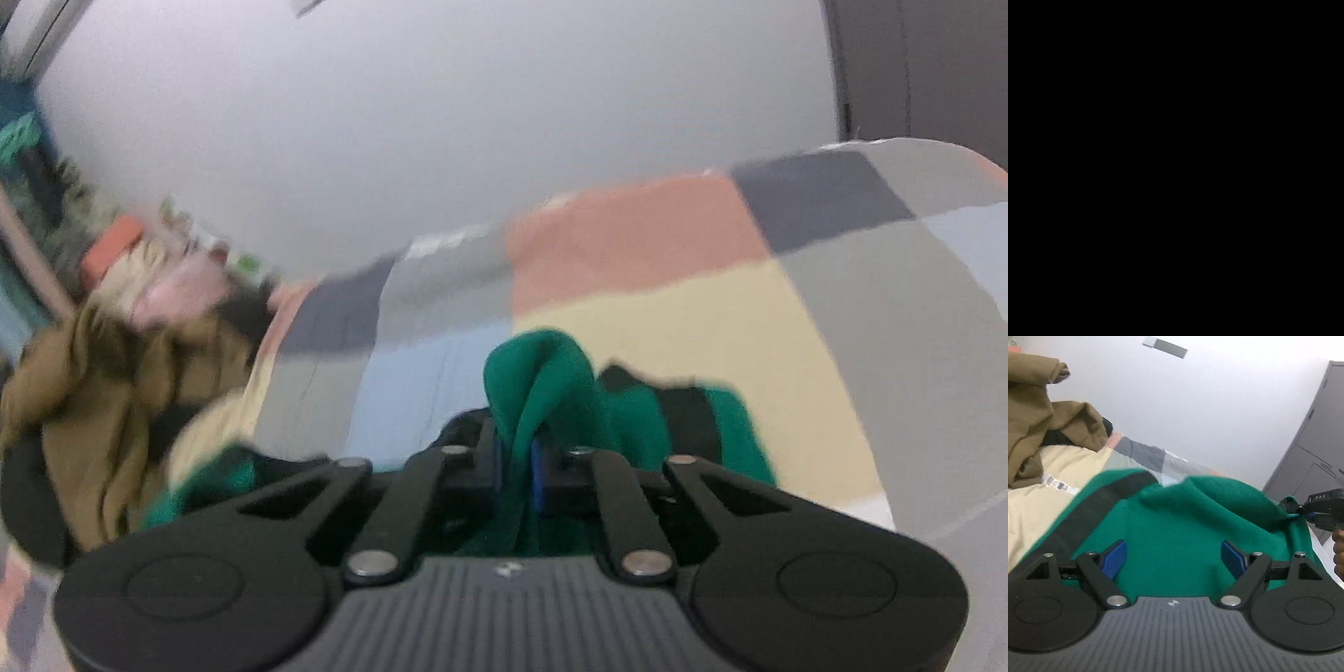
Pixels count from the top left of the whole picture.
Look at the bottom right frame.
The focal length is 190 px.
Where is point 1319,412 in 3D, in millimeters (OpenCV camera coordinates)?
(1349, -838, 1263)

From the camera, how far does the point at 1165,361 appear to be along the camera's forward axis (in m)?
1.204

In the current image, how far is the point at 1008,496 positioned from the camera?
23.2 centimetres

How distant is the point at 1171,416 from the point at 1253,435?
0.758 m

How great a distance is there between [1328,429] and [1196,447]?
1225mm

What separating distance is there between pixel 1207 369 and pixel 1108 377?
2.626ft

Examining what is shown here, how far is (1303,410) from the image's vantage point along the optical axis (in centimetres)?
140.9

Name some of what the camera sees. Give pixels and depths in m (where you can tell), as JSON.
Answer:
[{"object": "green garment", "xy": [1175, 522]}, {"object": "brown jacket", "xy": [1017, 421], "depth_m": 0.252}]

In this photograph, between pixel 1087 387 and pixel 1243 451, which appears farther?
pixel 1243 451

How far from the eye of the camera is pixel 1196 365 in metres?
1.233

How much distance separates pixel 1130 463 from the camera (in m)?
0.544

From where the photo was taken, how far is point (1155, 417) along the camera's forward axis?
147.0cm

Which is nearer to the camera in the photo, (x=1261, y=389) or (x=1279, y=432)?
(x=1261, y=389)

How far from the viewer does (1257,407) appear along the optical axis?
56.36 inches

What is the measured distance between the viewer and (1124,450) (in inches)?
22.76

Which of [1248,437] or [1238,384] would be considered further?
[1248,437]

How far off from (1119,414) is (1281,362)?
1.528 metres

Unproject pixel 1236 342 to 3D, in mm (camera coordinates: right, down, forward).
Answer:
(503, -1315, 1100)
